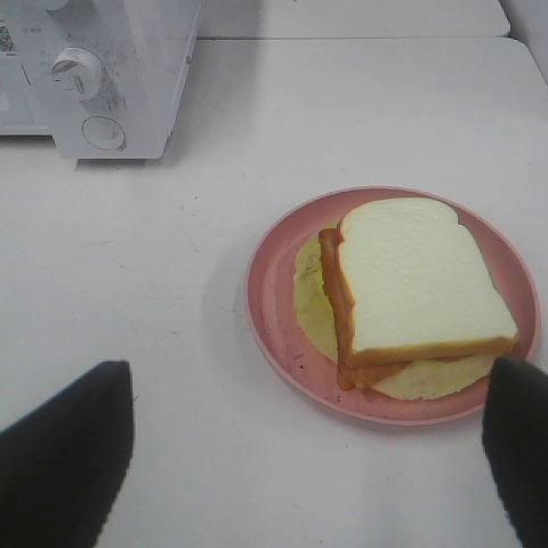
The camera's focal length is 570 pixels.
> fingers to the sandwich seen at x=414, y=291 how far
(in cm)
26.8
